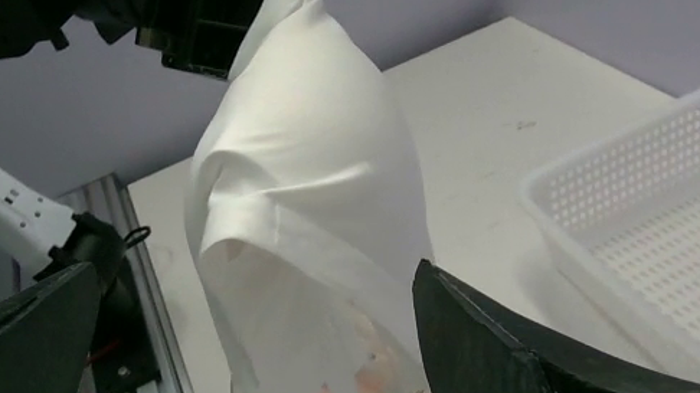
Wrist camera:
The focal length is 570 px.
Right now, the white cloth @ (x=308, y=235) is 2.1 inches from the gripper tips.
